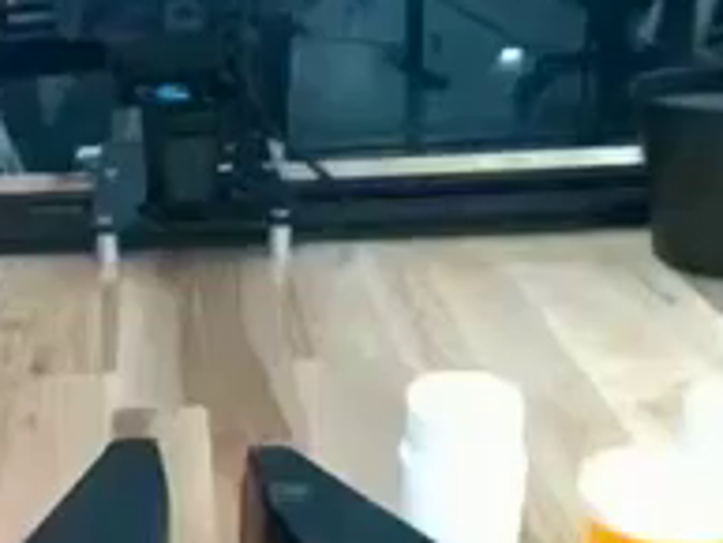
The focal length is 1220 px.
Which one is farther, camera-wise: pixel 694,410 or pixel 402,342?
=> Pixel 402,342.
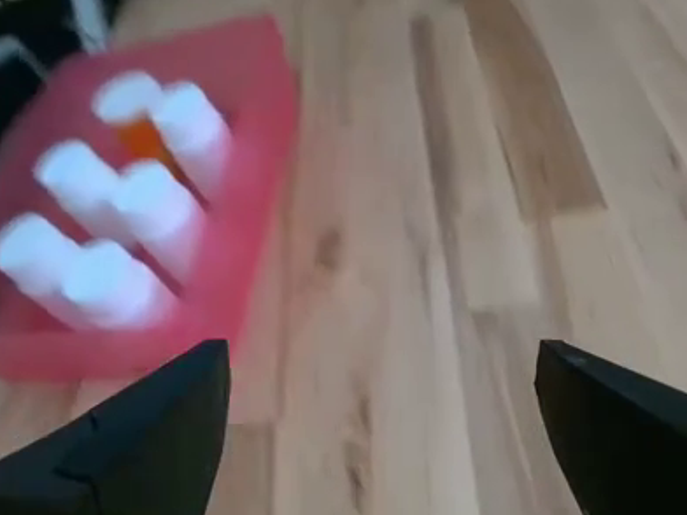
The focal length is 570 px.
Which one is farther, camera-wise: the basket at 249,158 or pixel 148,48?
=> Pixel 148,48.
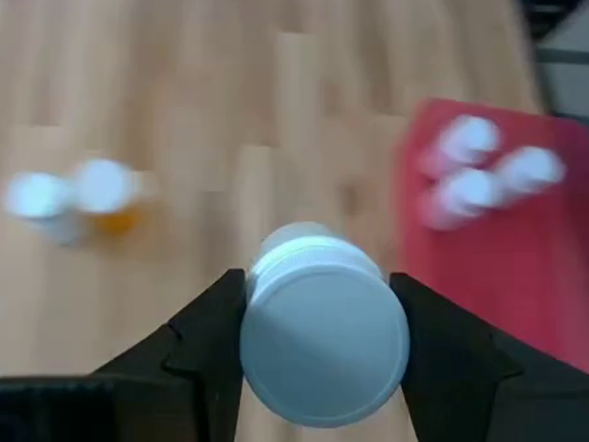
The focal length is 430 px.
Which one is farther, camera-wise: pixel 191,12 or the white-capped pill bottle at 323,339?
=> Pixel 191,12.
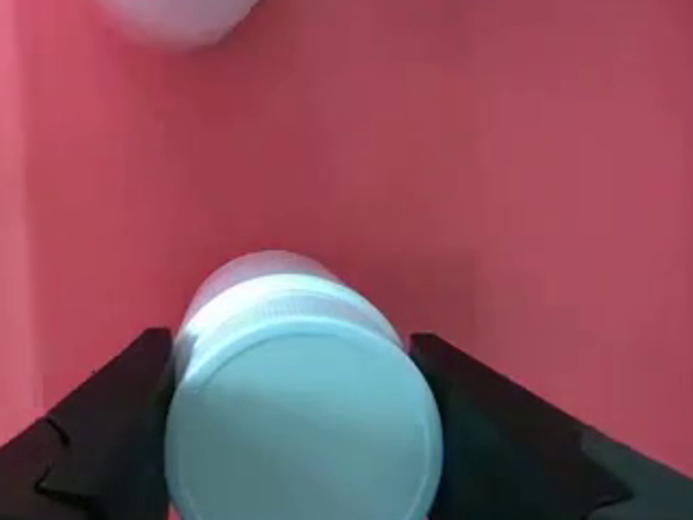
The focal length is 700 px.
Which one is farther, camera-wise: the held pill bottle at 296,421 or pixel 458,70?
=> Pixel 458,70.
